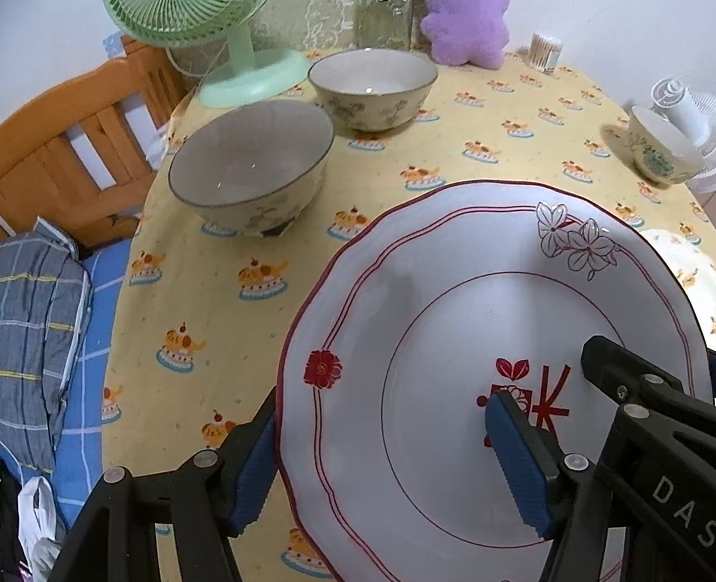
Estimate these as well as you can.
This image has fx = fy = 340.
[request] Looking at this photo, what's the depth of the spot at (370,522)? Answer in cm.
[reply] Roughly 9.1 cm.
[request] Looking at this photo, what's the depth of the spot at (466,130)? Answer in cm.
[reply] Roughly 33.3 cm.
[request] Looking at this photo, what's the depth of the spot at (152,288)? Answer in cm.
[reply] Roughly 24.6 cm.
[request] Looking at this photo, what's the depth of the spot at (186,86)? Answer in cm.
[reply] Roughly 47.6 cm.
[request] Looking at this photo, what's the depth of the spot at (197,414)? Answer in cm.
[reply] Roughly 19.7 cm.
[request] Looking at this photo, what's the depth of the spot at (652,278)? Answer in cm.
[reply] Roughly 10.4 cm.
[request] If I'm looking through this camera, how far away is the spot at (262,422)? Answer in cm.
[reply] Roughly 9.3 cm.
